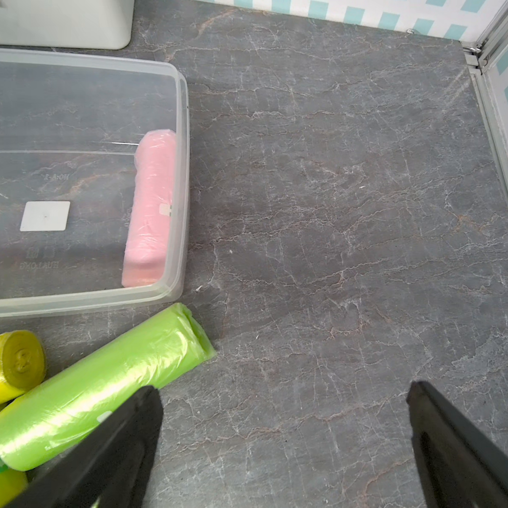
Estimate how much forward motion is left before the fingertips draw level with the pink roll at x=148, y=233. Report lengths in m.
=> Still 0.161 meters.
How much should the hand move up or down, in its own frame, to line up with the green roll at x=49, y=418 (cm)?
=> The gripper should go 10.4 centimeters down.
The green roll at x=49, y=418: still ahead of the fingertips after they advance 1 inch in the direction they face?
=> Yes
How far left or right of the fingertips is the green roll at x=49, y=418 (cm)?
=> 16.6 centimeters left.
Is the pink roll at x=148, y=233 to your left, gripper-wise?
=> Yes
